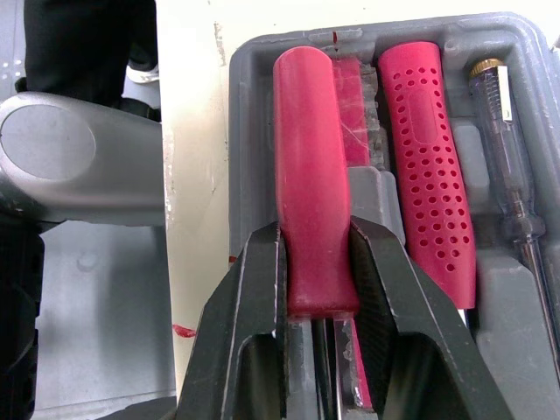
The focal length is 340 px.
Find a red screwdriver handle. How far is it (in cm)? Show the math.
Location: (305, 149)
Endpoints: (275, 186), (347, 180)
Size in the image = √((347 - 275)² + (186 - 180)²) = 72 px
True size ≈ 2.0 cm
Depth = focal length · true size / size in the image = 340 · 2.0 / 72 = 9.4 cm
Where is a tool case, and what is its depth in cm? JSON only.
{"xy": [249, 130], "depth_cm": 13.3}
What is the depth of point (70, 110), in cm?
23.8
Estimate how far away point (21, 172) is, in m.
0.22
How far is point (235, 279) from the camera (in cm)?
7.0
